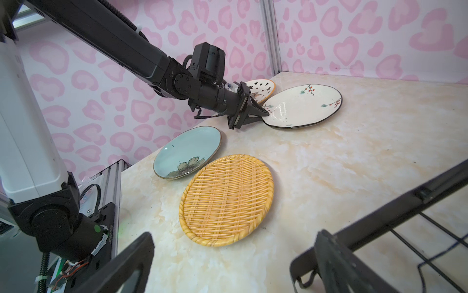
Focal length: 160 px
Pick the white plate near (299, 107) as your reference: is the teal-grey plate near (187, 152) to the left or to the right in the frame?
Left.
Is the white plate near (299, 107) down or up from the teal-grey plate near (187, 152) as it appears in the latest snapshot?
Up.
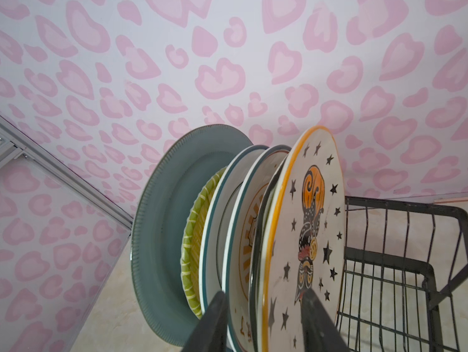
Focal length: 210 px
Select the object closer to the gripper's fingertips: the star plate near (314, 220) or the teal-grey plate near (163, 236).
The teal-grey plate.
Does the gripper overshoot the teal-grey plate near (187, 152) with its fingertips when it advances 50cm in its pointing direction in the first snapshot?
Yes.
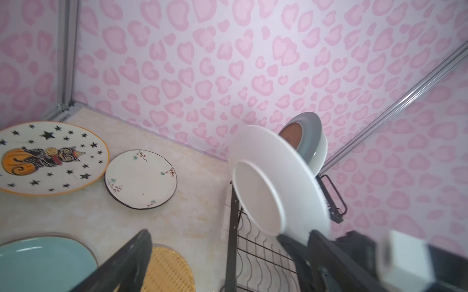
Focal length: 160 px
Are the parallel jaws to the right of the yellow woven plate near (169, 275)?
Yes.
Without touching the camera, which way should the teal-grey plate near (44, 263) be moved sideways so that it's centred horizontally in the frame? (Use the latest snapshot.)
Right.
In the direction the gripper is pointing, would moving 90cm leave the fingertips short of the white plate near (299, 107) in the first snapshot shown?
No.
